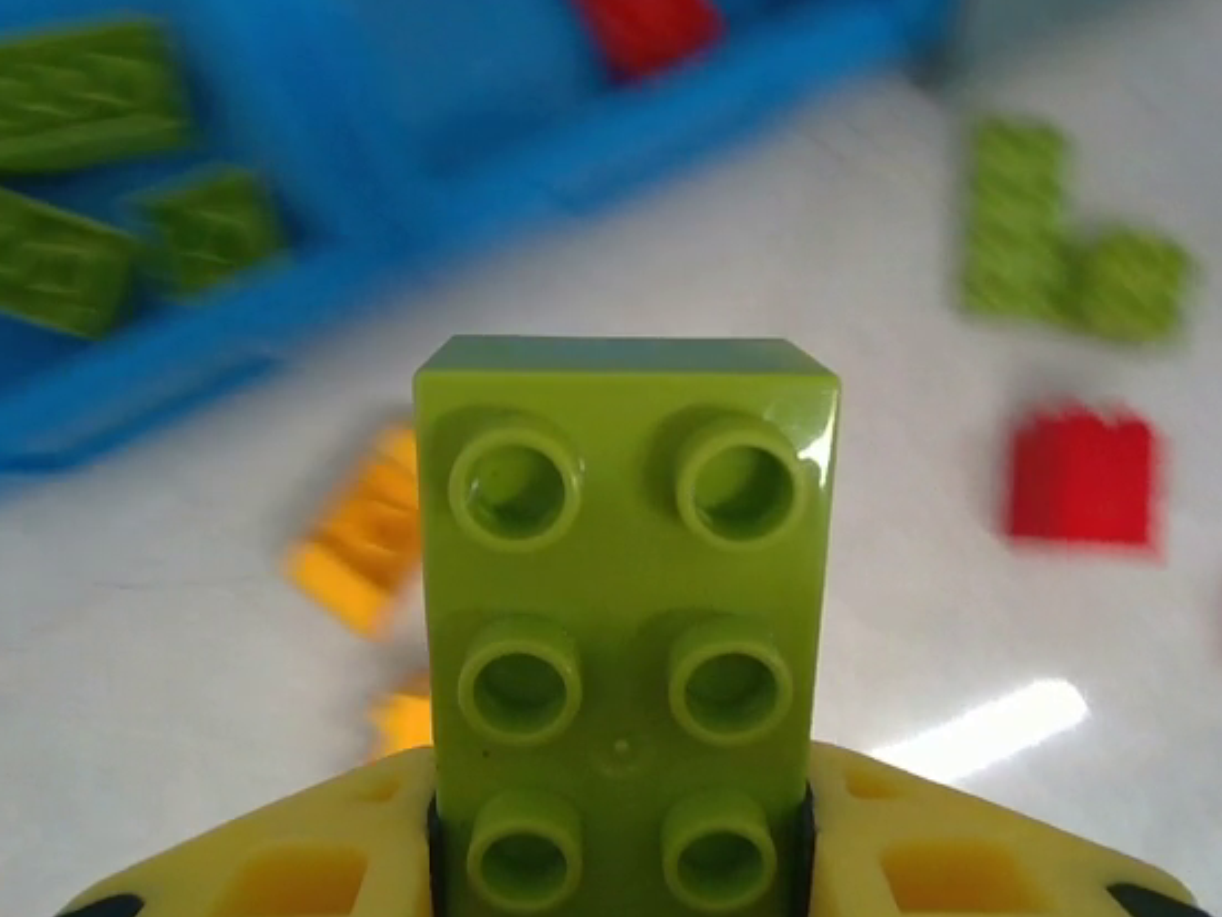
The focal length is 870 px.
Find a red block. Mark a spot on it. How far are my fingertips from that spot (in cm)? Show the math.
Where the fingertips would meet: pixel (618, 797), depth ≈ 9.3 cm
Red block: pixel (1083, 475), depth ≈ 25.1 cm
Forward = object depth - fingertip depth = 25.1 - 9.3 = 15.8 cm
Right of the fingertips ≈ 13.6 cm
Down from the fingertips ≈ -3.3 cm
Distance = sqrt(forward^2 + right^2 + down^2) = sqrt(15.8^2 + 13.6^2 + (-3.3)^2) = 21.1 cm
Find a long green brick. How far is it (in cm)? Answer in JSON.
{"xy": [80, 98], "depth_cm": 24.0}
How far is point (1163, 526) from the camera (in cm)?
28.4
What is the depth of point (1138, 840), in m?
0.279
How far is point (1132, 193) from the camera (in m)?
0.288
